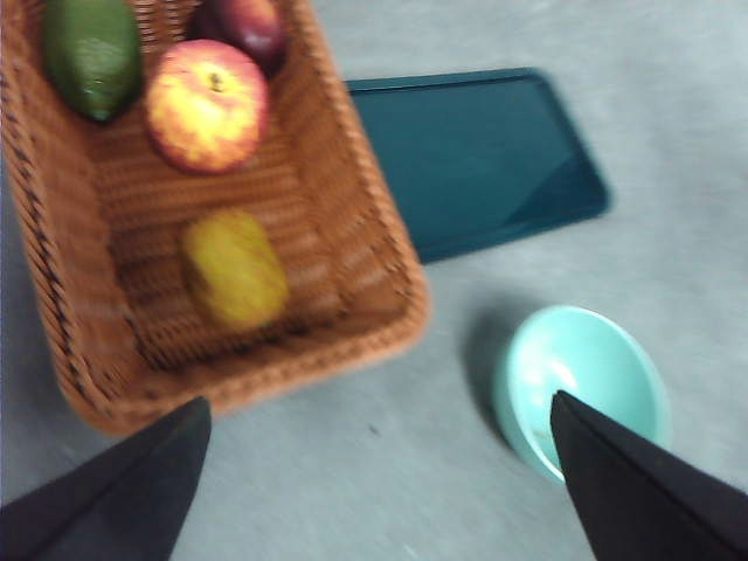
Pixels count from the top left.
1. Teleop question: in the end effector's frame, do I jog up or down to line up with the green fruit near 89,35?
Up.
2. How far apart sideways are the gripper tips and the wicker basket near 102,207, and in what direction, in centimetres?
Left: 16.9 cm.
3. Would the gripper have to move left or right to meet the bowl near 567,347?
Right.
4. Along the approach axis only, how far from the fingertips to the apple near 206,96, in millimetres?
207 mm.
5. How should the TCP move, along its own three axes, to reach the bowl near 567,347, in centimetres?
Right: 14.0 cm; down: 11.9 cm; forward: 25.8 cm.
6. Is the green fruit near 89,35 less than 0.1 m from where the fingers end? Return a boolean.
False
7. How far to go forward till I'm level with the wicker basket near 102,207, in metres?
0.210 m.
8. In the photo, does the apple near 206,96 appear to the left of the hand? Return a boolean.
True
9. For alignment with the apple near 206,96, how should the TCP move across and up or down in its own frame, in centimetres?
Left: 9.9 cm; up: 6.4 cm.
